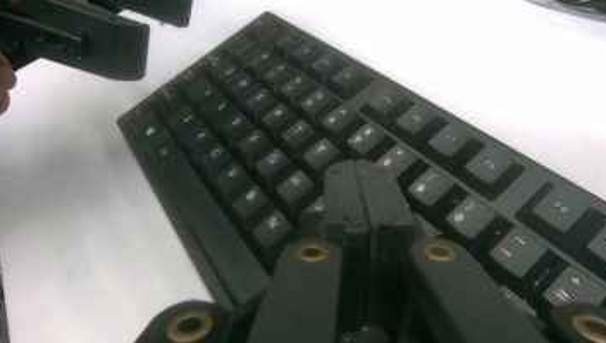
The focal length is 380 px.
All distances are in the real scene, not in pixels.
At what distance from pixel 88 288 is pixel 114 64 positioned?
118mm

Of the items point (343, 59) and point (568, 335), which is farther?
point (343, 59)

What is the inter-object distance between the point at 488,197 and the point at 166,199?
0.491 ft

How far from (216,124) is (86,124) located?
0.13 meters

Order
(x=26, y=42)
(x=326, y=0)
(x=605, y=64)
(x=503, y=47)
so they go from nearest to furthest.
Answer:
(x=26, y=42), (x=605, y=64), (x=503, y=47), (x=326, y=0)

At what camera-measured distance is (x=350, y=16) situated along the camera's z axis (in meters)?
0.27

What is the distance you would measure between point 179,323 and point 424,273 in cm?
3.9

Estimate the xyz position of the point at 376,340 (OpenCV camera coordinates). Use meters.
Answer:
(0.024, 0.054, 0.119)

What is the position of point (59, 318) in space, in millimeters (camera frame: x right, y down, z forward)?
(-118, 71, 188)

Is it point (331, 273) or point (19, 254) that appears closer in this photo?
point (331, 273)

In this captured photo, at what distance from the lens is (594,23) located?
194mm

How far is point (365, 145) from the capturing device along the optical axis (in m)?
0.16

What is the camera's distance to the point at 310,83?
0.657ft

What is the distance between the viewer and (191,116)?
0.22 m

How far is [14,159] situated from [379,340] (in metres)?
0.29

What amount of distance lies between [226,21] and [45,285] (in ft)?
0.74

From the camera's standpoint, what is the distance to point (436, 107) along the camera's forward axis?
0.547ft

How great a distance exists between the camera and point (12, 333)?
191 millimetres

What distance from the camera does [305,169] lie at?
0.569ft

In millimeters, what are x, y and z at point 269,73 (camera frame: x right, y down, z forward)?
(-19, -57, 216)

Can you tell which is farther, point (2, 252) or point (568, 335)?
point (2, 252)

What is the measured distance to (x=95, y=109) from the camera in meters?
0.29

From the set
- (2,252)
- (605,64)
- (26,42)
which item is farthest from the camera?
(2,252)
